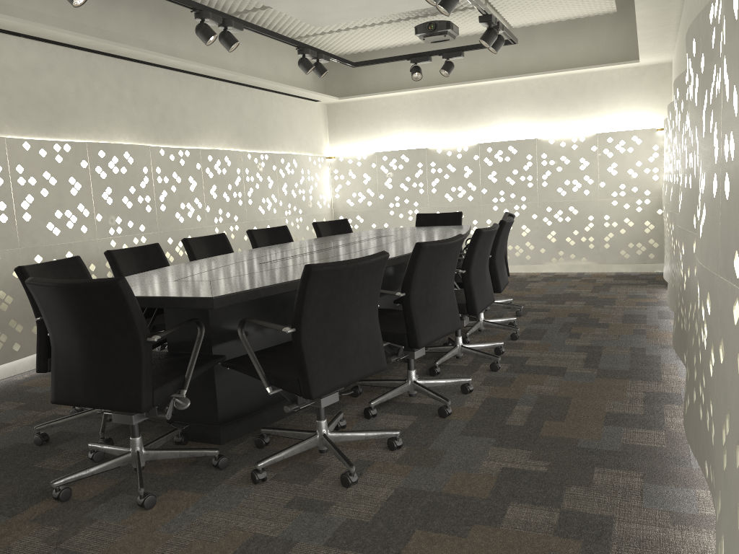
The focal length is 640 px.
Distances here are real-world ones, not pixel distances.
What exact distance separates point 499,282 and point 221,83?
10.8ft

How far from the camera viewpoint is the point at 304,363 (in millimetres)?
2075

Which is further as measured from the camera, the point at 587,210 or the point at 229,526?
the point at 587,210

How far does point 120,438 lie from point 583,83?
5579 mm

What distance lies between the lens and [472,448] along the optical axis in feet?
7.83

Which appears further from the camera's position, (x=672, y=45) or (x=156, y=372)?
(x=672, y=45)

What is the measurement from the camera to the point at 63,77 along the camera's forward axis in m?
4.18

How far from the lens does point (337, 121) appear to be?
7560 millimetres

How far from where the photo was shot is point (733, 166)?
1.13 m

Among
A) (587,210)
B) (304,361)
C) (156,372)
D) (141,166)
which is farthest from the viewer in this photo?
(587,210)

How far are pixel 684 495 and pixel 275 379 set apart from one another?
52.5 inches

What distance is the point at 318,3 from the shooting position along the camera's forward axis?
401cm

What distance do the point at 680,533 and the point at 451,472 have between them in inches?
28.5

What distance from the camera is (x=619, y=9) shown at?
20.4 feet

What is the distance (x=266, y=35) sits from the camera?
14.4 ft

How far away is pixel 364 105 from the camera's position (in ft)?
24.3

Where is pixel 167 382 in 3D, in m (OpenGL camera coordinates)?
(-0.68, -0.36, -2.15)

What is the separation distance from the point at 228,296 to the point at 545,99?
210 inches

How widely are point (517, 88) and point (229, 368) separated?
5.35m

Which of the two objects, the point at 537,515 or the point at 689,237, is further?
the point at 689,237

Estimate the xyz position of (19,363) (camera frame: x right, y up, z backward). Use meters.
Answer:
(-2.12, -0.52, -3.89)

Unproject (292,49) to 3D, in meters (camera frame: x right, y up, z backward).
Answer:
(-0.82, 2.44, -6.86)

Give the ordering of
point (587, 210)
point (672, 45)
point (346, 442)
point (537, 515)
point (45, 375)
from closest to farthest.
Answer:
point (537, 515) → point (346, 442) → point (45, 375) → point (672, 45) → point (587, 210)
